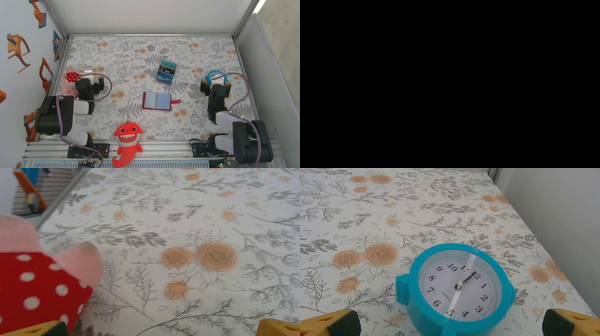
sideways move to the plush at column 40, row 287: 8.0 centimeters to the left
